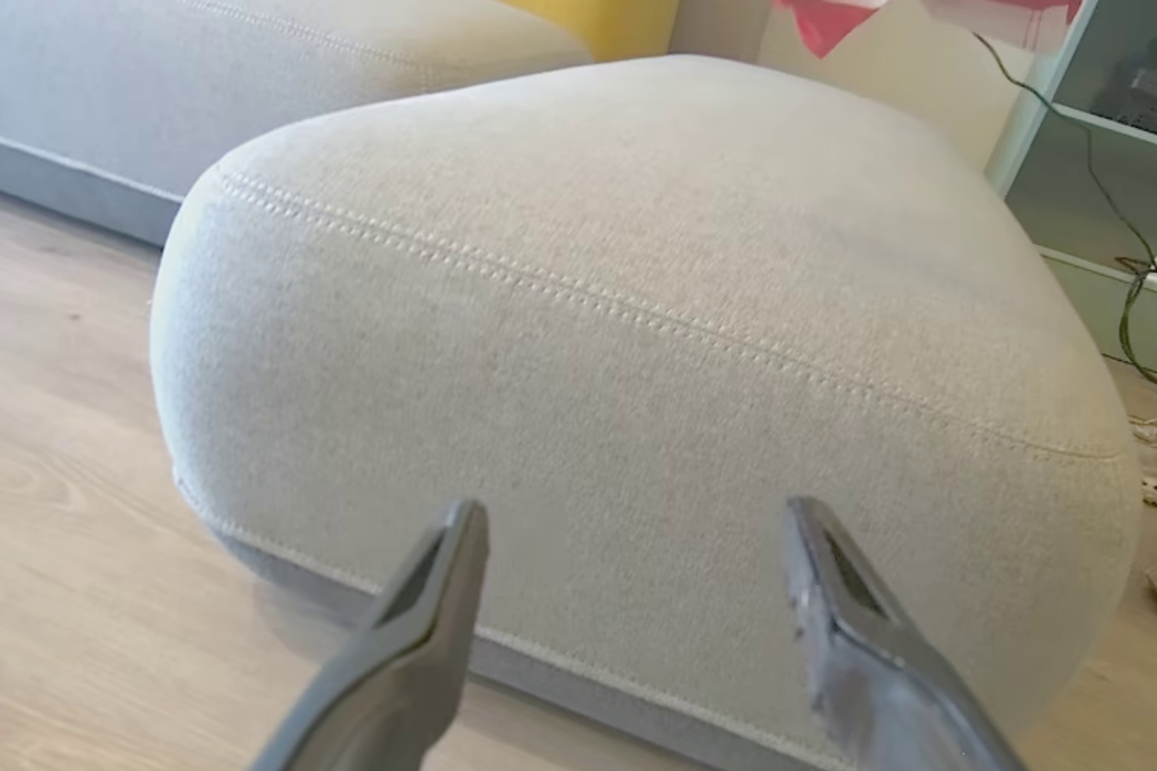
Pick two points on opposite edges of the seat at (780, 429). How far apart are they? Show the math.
Actual span: about 52.8 cm
Endpoints: (189, 193), (1130, 569)
Apparent span = sqrt((1130 - 189)^2 + (569 - 193)^2) = 1013 px
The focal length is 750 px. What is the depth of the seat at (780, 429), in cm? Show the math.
Depth = focal length * actual span / apparent span = 750 * 52.8 / 1013 = 39.1 cm
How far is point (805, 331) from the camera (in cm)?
35.9
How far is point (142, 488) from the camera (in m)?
0.636
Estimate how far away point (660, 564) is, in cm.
39.3
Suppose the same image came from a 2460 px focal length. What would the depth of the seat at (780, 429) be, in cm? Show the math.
Depth = focal length * actual span / apparent span = 2460 * 52.8 / 1013 = 128.2 cm
